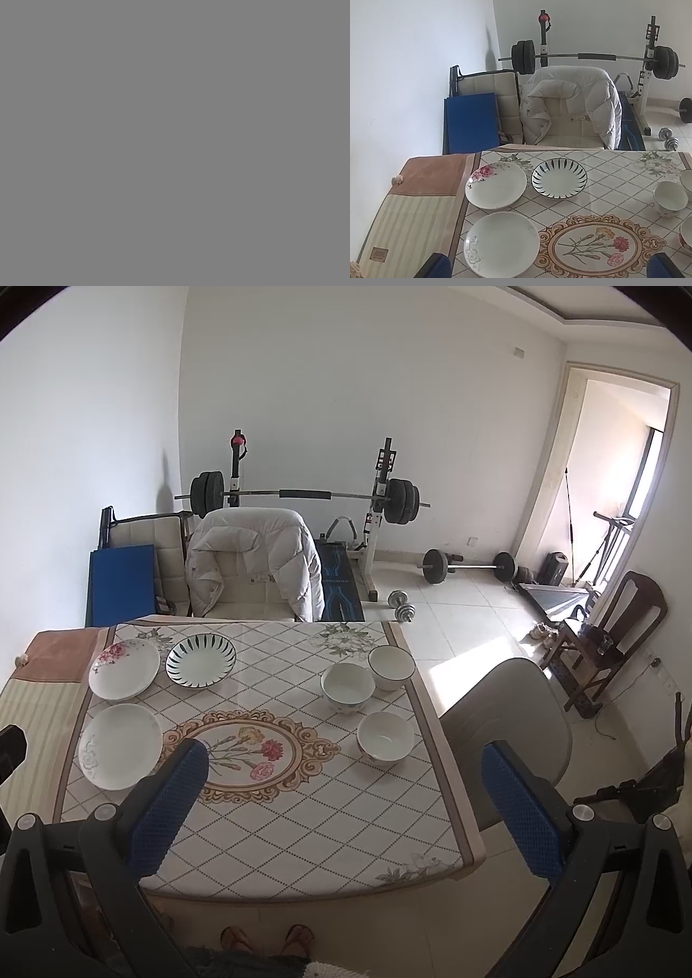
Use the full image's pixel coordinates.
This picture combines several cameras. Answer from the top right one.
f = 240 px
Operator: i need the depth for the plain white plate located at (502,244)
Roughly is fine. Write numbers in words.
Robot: sixty centimetres
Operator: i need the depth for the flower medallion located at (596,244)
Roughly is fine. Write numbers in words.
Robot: fifty-six centimetres
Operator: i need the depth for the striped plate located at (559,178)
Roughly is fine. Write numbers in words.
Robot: seventy-eight centimetres
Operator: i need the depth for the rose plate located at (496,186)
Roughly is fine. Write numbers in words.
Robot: seventy-nine centimetres
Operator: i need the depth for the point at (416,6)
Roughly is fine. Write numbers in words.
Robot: ninety-seven centimetres
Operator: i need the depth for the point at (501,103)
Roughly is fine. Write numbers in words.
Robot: one hundred forty-five centimetres
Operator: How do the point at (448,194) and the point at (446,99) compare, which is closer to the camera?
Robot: the point at (448,194)
